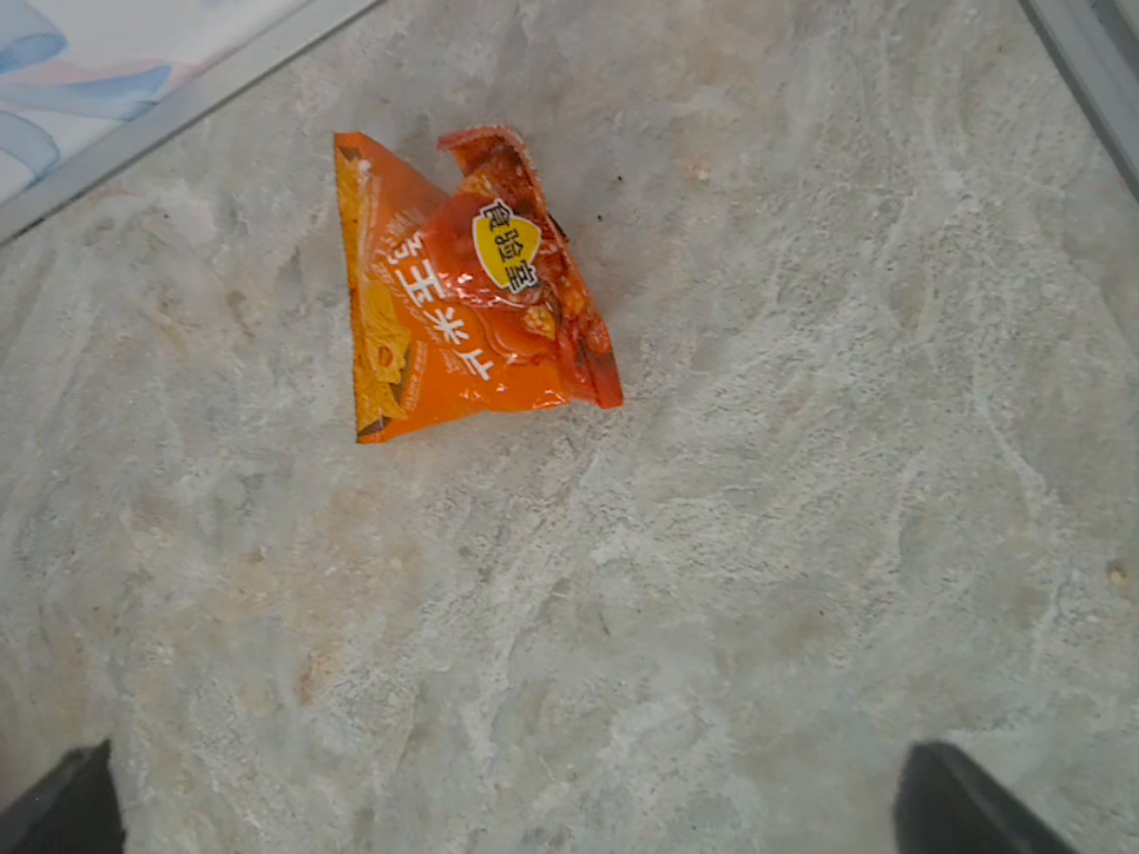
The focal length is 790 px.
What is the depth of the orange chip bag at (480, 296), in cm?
29.3
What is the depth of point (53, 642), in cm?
42.3
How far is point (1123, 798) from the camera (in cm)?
25.9
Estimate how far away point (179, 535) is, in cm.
40.6
